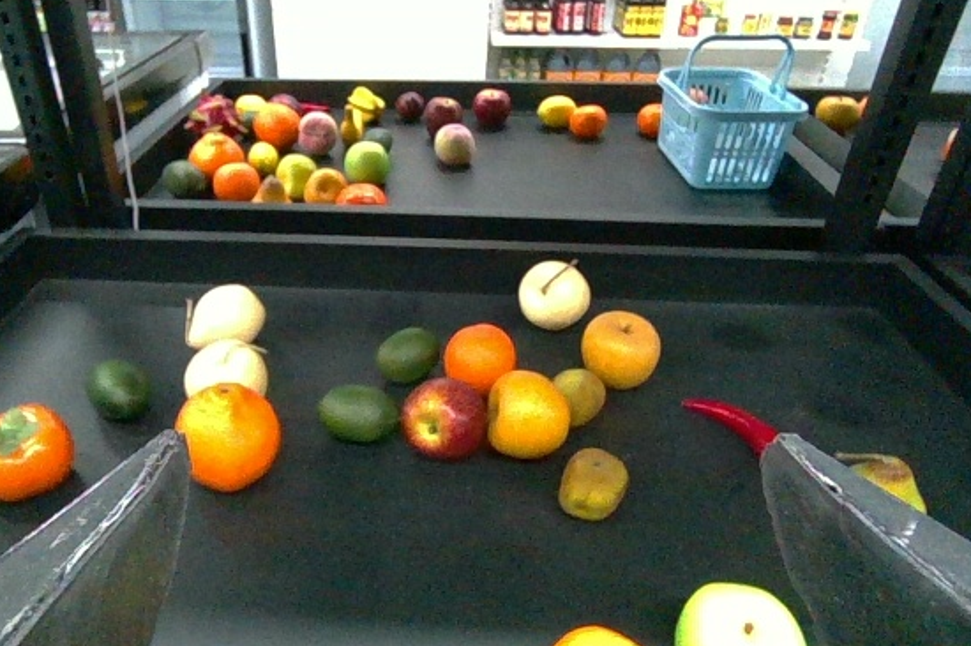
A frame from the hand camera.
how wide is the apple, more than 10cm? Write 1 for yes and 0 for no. 0
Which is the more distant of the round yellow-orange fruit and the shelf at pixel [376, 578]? round yellow-orange fruit
